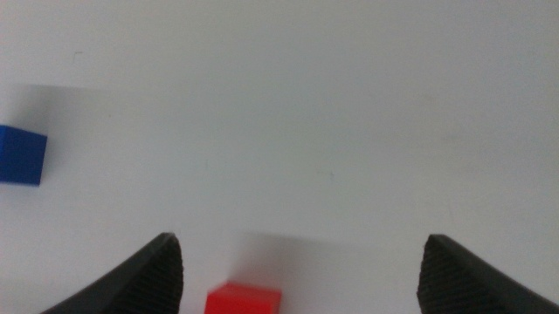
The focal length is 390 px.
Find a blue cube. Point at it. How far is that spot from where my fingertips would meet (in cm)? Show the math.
Where the fingertips would meet: at (301, 261), depth ≈ 11.9 cm
Blue cube: at (22, 143), depth ≈ 36.5 cm
Forward = object depth − fingertip depth = 36.5 − 11.9 = 24.6 cm
Right of the fingertips ≈ -24.3 cm
Down from the fingertips ≈ -4.4 cm
Straight-line distance = √(forward² + right² + down²) = √(24.6² + (-24.3)² + (-4.4)²) = 34.9 cm
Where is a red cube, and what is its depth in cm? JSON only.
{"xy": [236, 299], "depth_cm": 30.3}
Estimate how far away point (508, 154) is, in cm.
33.3
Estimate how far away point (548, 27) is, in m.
0.340
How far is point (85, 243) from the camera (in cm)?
38.0
